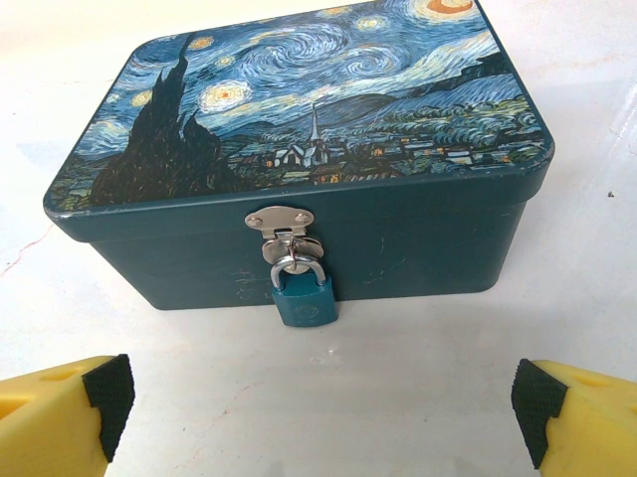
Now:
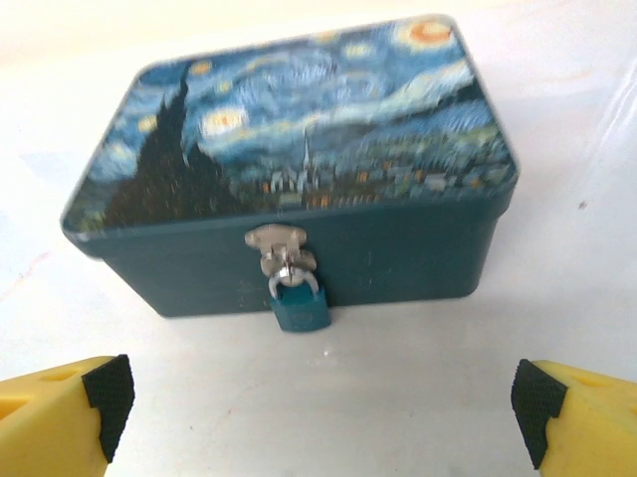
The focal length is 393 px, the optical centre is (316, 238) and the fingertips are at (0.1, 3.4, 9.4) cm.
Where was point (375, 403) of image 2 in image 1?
[383, 406]
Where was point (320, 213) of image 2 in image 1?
[330, 190]
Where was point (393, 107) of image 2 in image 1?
[410, 80]
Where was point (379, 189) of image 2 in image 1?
[396, 165]
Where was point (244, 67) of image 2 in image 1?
[247, 41]
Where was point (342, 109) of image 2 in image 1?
[354, 82]
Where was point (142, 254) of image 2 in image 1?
[132, 237]
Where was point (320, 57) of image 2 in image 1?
[330, 30]
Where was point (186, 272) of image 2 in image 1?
[181, 259]
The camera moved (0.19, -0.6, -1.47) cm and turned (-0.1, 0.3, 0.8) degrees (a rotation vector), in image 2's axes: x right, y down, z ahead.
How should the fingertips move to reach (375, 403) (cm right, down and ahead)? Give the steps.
Match in image 1: (383, 406)
Lens distortion: small
Without the rotation = (383, 406) rotated by (0.1, -0.3, -0.8) degrees = (383, 404)
Shift in x = 383 - 375 = 8 px, too small to triangulate
Depth: about 16.4 cm
Right of the camera = (x - centre x) * depth / focal length = (375 - 316) * 16.4 / 393 = 2.5 cm
Down from the camera = (y - centre y) * depth / focal length = (403 - 238) * 16.4 / 393 = 6.9 cm
Offset = (right, down, depth) - fingertips = (2.5, 6.9, 16.4) - (0.1, 3.4, 9.4) = (2.4, 3.5, 7.0) cm
Between the fingers? no
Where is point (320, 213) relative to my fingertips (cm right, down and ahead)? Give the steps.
Match in image 1: (330, 190)
Lens distortion: small
Without the rotation = (330, 190) rotated by (0.1, -0.3, -0.8) degrees = (327, 189)
Shift in y = 189 - 213 = -24 px
Pixels from centre = 189 - 238 = -49 px
Depth = (focal length * move down - pixels from centre * move ahead) / shift = (393 * (-0.6) - (-49) * (-1.47)) / (-24) = (-235.8 - 72.03) / (-24) = -307.83 / (-24) = 12.8 cm
Right of the camera = (x - centre x) * depth / focal length = (320 - 316) * 12.8 / 393 = 0.1 cm
Down from the camera = (y - centre y) * depth / focal length = (213 - 238) * 12.8 / 393 = -0.8 cm
Offset = (right, down, depth) - fingertips = (0.1, -0.8, 12.8) - (0.1, 3.4, 9.4) = (0.0, -4.2, 3.4) cm
Between the fingers? no
